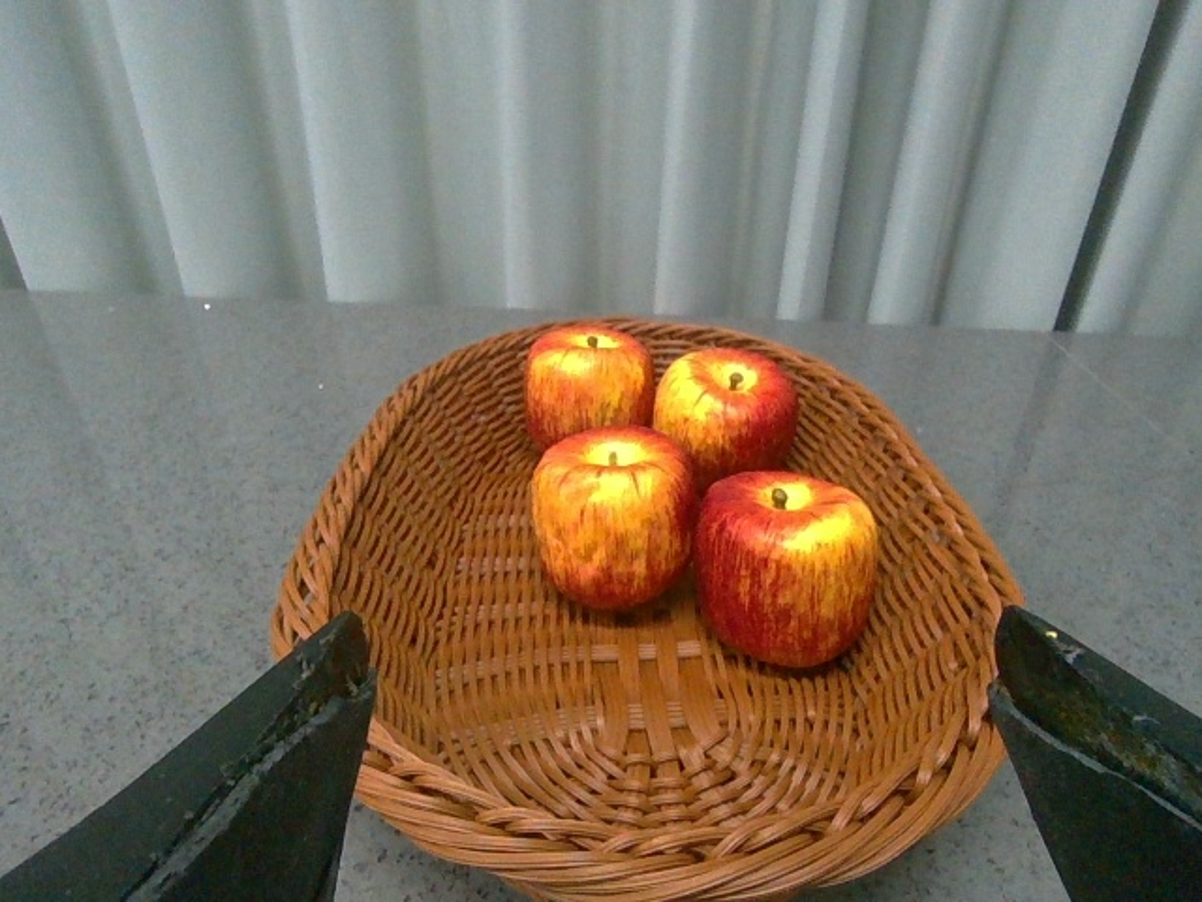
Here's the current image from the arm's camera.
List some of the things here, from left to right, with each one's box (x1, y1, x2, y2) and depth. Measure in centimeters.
1. brown wicker basket: [270, 318, 1022, 902], 24.7 cm
2. red apple: [524, 323, 655, 449], 35.7 cm
3. red apple: [532, 427, 697, 611], 27.3 cm
4. red apple: [654, 348, 798, 492], 33.9 cm
5. red apple: [693, 472, 879, 667], 25.1 cm

